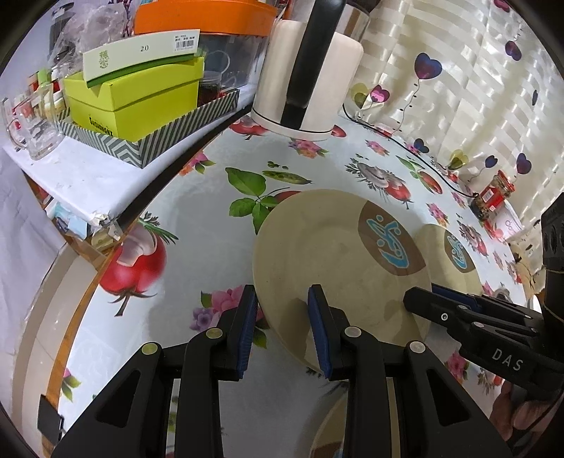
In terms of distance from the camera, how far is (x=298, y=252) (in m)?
0.151

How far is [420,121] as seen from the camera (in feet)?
1.250

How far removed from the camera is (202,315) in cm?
13.8

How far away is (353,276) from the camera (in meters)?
0.160

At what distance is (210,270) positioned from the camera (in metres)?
0.158

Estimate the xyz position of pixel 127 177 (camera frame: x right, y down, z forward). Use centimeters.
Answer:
(-17.0, -6.6, 19.0)

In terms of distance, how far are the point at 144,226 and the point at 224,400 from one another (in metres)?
0.149

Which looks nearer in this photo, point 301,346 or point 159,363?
point 159,363

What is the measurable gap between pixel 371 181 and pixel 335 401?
27.4cm

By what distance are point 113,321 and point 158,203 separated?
0.366ft

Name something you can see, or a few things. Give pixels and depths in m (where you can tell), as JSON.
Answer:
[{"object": "small jar", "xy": [493, 193]}, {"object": "white kettle", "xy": [310, 77], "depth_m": 0.181}]

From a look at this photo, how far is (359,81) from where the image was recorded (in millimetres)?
348

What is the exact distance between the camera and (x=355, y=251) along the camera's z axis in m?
0.172

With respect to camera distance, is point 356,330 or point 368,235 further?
point 368,235

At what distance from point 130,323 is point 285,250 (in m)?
0.125

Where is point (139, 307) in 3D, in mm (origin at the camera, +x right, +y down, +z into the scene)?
(-102, 51, 127)

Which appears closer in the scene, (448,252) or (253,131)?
(448,252)

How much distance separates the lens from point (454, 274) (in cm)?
21.3
